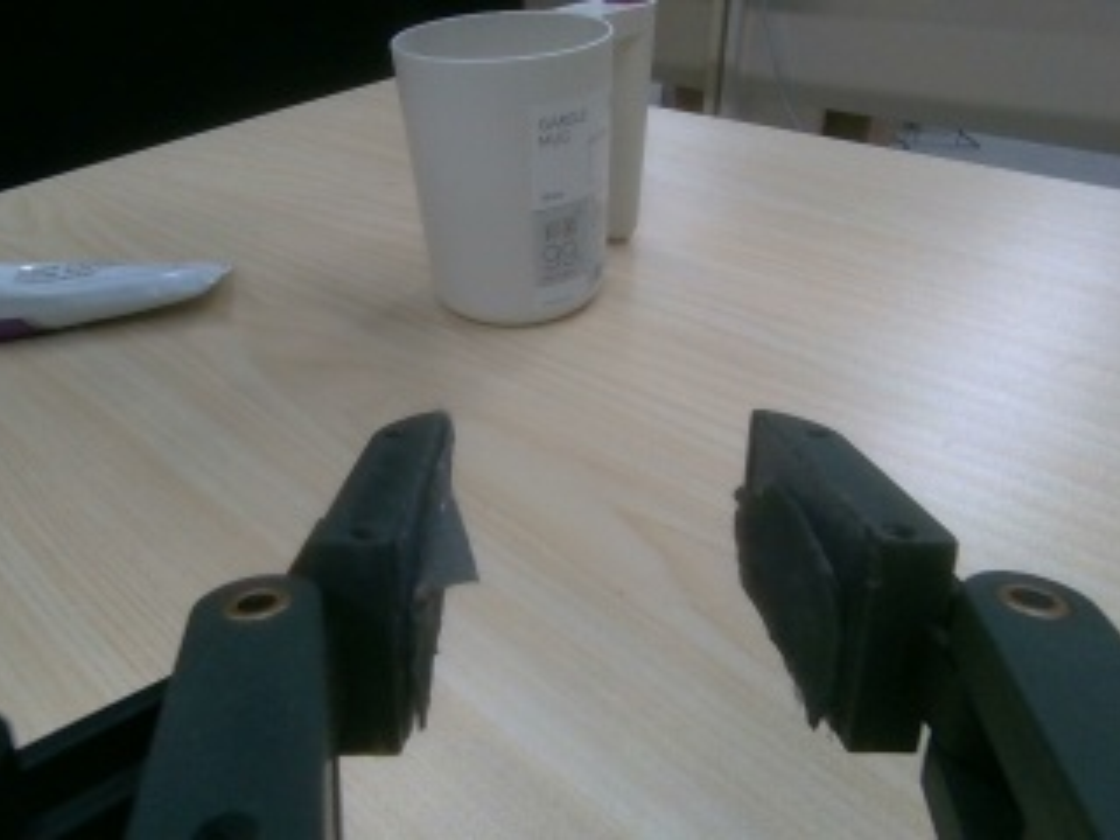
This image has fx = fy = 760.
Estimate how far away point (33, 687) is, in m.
0.173
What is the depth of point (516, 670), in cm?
17.2
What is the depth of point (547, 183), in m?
0.251
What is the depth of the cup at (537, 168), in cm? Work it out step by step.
Physical span ≈ 6.6 cm
Edge pixels: (414, 168), (607, 168)
Span in pixels = 607 - 414 = 193 px
Distance from the camera = focal length · physical span / span in pixels = 760 · 6.6 / 193 = 26.0 cm
